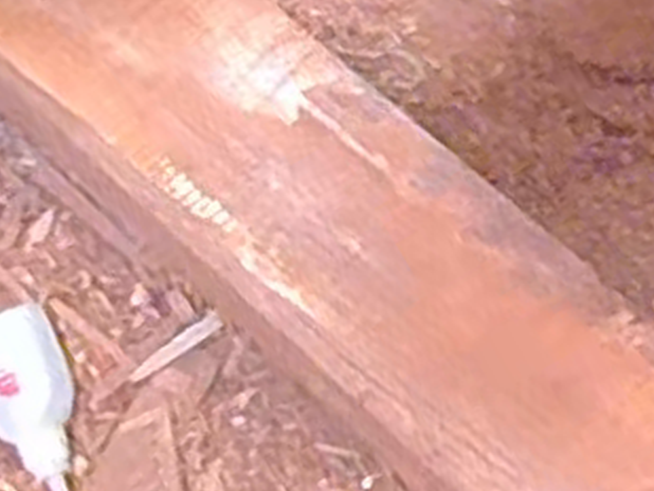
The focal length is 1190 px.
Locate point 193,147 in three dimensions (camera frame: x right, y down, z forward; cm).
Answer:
(-3.5, -2.6, 31.3)

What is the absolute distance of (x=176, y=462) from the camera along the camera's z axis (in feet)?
1.44

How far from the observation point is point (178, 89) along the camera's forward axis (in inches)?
12.58

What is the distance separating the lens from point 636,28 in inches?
19.25

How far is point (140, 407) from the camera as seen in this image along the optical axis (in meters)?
0.45

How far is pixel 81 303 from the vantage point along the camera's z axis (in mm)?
463

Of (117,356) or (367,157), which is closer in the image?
(367,157)

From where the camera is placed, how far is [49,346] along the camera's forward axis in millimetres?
450

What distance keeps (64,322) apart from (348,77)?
0.637 ft

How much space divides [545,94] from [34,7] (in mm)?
226

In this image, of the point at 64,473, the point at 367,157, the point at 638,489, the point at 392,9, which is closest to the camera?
the point at 638,489

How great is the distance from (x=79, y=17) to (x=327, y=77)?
71 mm

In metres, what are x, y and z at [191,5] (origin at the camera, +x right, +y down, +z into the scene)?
(-0.036, -0.065, 0.326)

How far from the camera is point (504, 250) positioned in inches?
11.78

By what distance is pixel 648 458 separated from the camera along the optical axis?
11.06 inches

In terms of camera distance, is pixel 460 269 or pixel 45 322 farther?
pixel 45 322

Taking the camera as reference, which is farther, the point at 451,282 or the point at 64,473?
the point at 64,473

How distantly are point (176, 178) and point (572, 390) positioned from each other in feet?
0.38

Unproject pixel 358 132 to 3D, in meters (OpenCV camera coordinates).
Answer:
(0.008, -0.030, 0.311)

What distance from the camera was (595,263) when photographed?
0.46 meters

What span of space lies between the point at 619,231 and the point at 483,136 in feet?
0.22

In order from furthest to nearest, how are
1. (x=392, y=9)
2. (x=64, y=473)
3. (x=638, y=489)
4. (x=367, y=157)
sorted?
(x=392, y=9) → (x=64, y=473) → (x=367, y=157) → (x=638, y=489)

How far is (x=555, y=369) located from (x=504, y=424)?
0.061 feet
